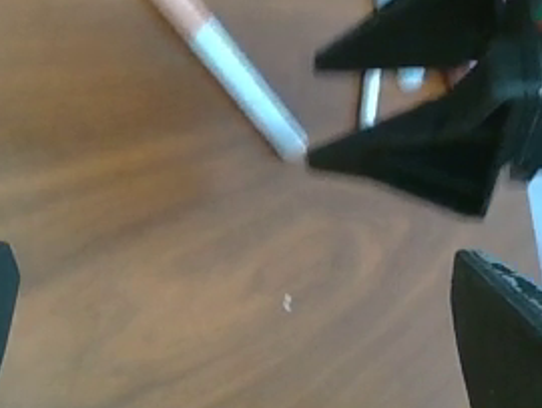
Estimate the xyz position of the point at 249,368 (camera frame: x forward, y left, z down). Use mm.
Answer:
(355, 9, 72)

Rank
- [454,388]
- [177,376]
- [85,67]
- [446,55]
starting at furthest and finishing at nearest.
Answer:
[454,388] > [446,55] > [177,376] > [85,67]

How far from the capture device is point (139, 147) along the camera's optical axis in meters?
0.310

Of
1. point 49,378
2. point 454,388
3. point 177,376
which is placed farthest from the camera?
point 454,388

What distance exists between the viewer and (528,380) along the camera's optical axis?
107 mm

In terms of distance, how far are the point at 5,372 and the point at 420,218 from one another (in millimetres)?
337

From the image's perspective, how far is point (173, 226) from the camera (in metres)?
0.322

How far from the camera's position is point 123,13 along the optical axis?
0.310 m

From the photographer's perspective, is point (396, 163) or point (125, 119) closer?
point (125, 119)

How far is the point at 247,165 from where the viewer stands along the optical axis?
371mm

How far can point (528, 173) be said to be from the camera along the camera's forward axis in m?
0.318

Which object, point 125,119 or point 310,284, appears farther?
point 310,284

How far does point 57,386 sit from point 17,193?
0.066 metres

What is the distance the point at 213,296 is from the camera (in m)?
0.339

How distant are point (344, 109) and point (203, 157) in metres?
0.139

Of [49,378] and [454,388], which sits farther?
[454,388]

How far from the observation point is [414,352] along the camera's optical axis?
19.58 inches

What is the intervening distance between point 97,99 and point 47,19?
0.115 ft

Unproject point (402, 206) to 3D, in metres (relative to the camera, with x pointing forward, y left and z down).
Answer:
(0.509, -0.085, 0.001)

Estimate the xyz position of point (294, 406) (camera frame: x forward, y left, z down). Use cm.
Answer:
(38.0, -1.1, 9.6)

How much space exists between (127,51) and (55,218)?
3.08 inches

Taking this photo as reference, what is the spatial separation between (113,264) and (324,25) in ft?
0.722

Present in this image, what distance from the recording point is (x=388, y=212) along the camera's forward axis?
0.491 meters
